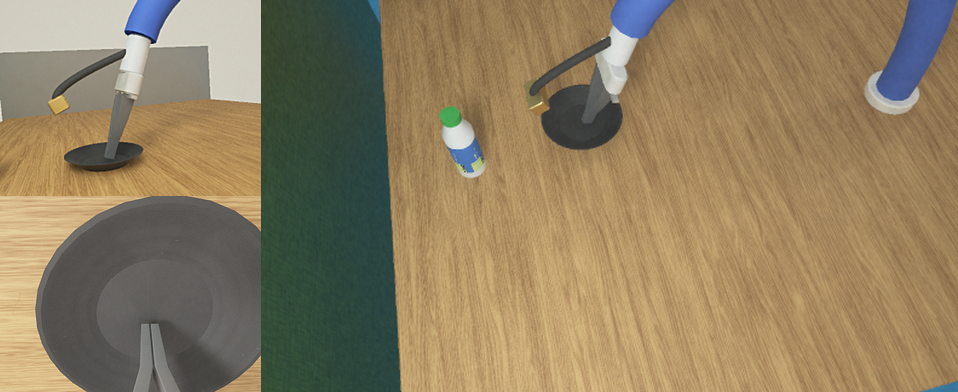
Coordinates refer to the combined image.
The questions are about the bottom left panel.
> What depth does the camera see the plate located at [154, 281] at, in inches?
approximately 4.2 inches
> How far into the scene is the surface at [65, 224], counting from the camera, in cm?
approximately 9.6 centimeters
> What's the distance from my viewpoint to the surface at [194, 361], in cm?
approximately 13.1 centimeters
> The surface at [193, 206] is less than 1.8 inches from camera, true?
nope
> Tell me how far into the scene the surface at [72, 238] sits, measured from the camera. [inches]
approximately 3.1 inches
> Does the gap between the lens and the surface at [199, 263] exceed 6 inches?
nope
